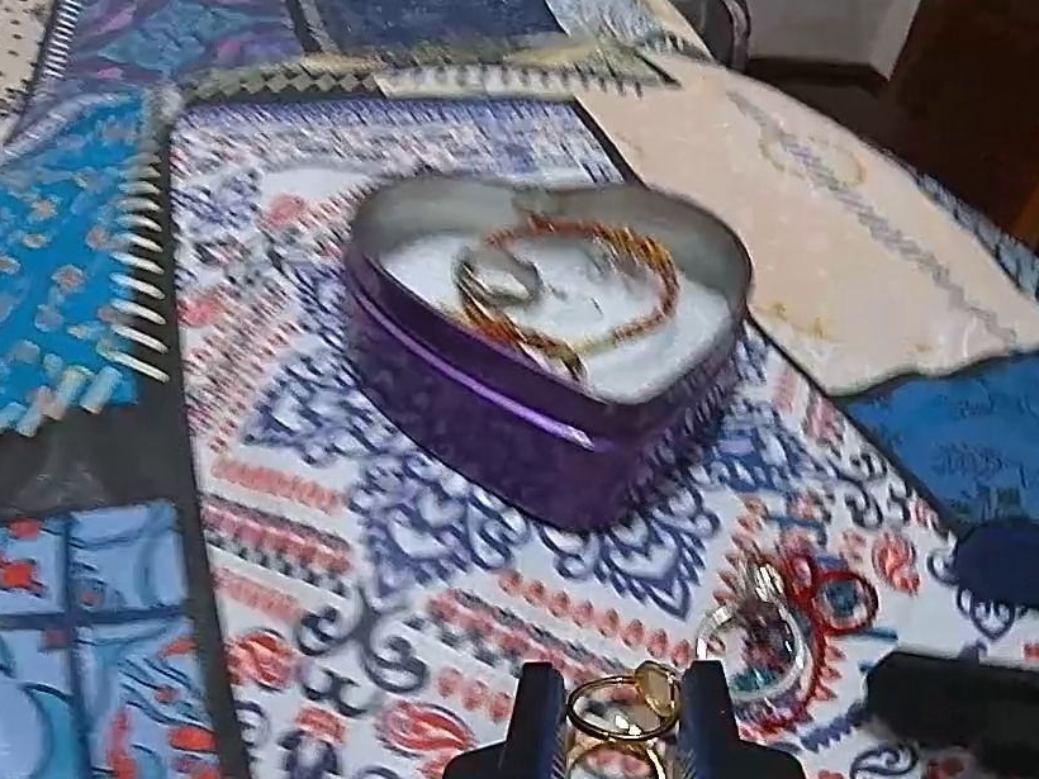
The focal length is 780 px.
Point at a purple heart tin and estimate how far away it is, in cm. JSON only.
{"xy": [564, 450], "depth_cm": 14.5}
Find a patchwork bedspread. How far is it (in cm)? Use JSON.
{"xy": [114, 604], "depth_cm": 13.3}
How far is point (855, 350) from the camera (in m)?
0.241
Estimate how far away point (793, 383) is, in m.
0.212
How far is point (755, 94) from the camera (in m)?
0.386
